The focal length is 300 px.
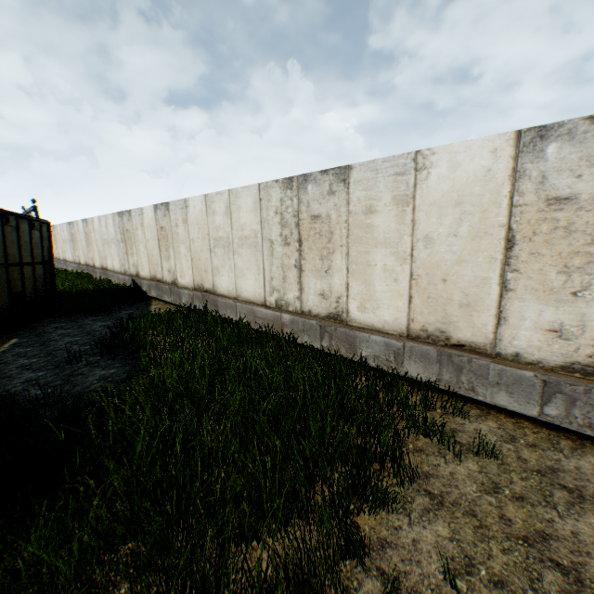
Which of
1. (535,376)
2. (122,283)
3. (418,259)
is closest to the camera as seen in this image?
(535,376)

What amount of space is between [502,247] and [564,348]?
1438mm

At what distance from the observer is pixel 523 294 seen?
12.6 feet

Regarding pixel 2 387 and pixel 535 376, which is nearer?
pixel 535 376

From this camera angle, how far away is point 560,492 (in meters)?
3.04

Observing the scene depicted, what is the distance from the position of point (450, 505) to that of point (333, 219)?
4532 millimetres

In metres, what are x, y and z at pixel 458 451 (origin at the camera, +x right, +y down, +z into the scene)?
(1.98, 1.89, 3.63)

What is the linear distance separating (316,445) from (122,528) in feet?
6.28

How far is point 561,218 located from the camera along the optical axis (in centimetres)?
347

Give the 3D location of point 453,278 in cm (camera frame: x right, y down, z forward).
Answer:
(231, -27, 439)

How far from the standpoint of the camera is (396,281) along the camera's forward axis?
5000 millimetres

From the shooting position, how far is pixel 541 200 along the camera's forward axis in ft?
11.7

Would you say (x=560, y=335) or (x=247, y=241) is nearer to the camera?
(x=560, y=335)

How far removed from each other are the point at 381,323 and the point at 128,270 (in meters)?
13.2

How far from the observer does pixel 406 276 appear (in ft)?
15.9

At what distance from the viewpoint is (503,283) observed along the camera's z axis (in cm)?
397

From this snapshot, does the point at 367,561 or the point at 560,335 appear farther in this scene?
the point at 560,335

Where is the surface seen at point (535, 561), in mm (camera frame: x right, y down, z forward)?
(1940, 2151, 2420)

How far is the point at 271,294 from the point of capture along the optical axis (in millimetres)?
7285

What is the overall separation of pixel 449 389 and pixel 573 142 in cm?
337

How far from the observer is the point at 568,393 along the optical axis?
3672 millimetres

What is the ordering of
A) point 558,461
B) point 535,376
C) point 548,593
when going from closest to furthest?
point 548,593 → point 558,461 → point 535,376

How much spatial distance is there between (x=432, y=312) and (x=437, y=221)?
1389mm
